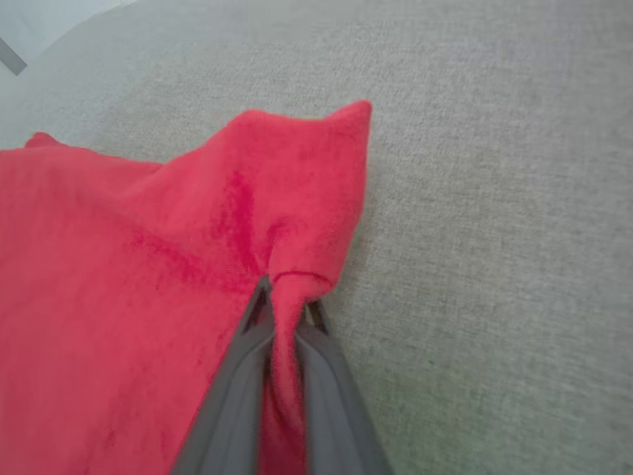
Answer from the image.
the depth at point (461, 181)?
=> Point (461, 181) sits about 12.9 centimetres away.
Which of point (394, 34) and point (390, 179) is the camera farther from?
=> Point (394, 34) sits farther back.
Pick the nearer of point (457, 246) and point (453, 430).
=> It's point (453, 430).
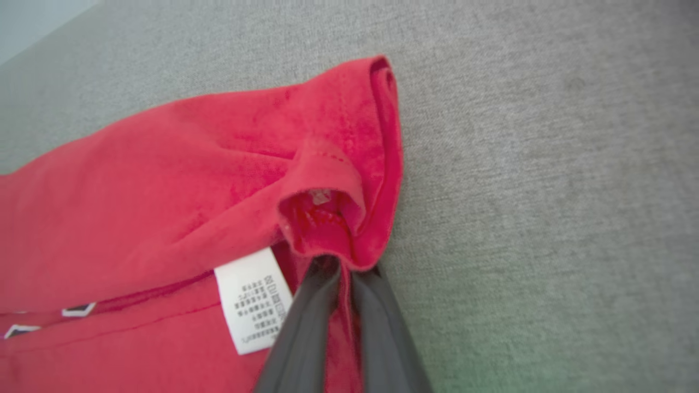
the depth at point (254, 14)?
=> Point (254, 14) sits about 15.2 centimetres away.
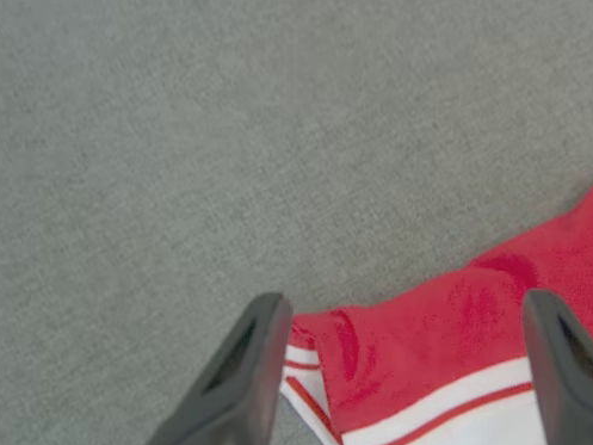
the depth at point (222, 124)?
=> Point (222, 124) sits about 24.9 centimetres away.
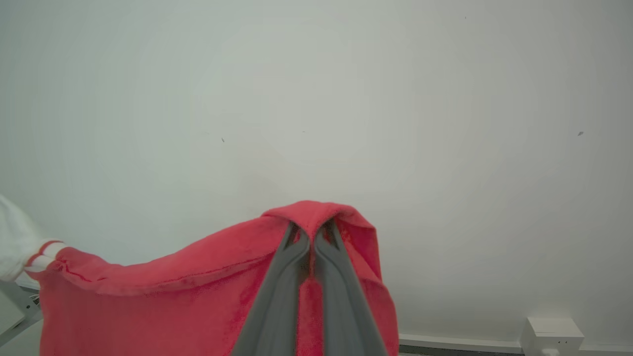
the depth at point (584, 308)?
=> Point (584, 308) sits about 39.8 centimetres away.
